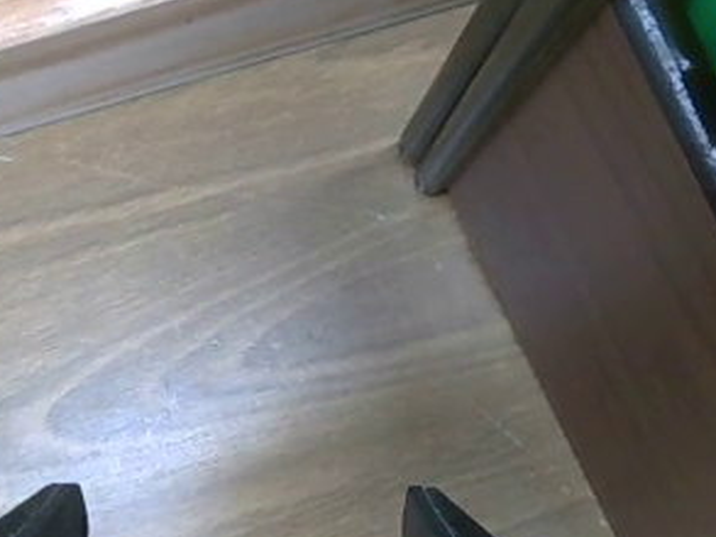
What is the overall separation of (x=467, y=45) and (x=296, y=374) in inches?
4.25

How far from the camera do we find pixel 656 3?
0.140m

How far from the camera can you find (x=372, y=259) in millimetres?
271

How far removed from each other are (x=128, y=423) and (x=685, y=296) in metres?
0.158

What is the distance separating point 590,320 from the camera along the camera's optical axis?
8.08 inches

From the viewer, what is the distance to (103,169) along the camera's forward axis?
27.1 centimetres

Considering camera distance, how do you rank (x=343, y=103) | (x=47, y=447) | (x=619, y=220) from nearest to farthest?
(x=619, y=220) → (x=47, y=447) → (x=343, y=103)

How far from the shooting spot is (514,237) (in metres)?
0.232

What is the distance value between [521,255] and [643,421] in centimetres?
5.1

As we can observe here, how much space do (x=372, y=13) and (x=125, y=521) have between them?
0.154 meters

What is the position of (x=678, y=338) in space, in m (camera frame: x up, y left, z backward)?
(-0.012, -0.054, -0.167)

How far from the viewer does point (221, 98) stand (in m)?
0.276

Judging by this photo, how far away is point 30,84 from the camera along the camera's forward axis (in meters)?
0.246

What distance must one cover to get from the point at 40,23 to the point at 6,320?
84 millimetres

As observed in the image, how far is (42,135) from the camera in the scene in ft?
0.891

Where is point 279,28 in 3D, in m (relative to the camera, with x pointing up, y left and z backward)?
(0.063, 0.021, -0.261)

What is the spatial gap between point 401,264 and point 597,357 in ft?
0.244

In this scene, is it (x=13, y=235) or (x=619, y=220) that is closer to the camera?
(x=619, y=220)

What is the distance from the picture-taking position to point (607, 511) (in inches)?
10.12

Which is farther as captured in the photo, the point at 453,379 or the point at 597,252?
the point at 453,379

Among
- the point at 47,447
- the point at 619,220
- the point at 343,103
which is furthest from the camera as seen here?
the point at 343,103

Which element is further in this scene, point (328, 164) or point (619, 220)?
point (328, 164)

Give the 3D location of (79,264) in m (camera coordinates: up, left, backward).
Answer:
(0.001, 0.078, -0.266)
